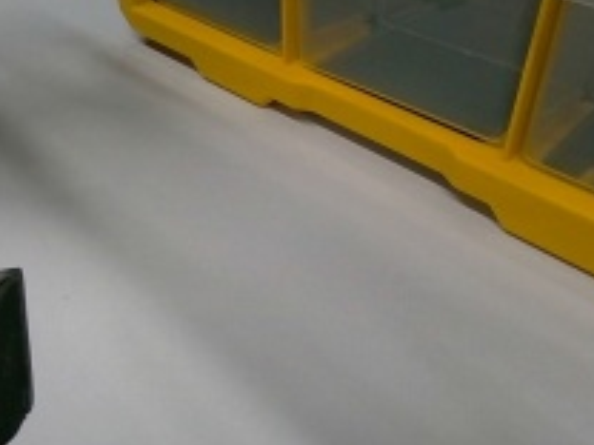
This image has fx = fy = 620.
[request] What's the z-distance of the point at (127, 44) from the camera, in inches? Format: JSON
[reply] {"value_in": 15.4}
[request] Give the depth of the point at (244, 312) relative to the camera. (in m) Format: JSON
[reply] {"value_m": 0.221}
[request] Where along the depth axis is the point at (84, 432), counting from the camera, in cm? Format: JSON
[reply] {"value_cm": 18.7}
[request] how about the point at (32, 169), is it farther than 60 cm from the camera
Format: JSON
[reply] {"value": false}
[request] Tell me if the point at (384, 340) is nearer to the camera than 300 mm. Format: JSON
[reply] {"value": true}
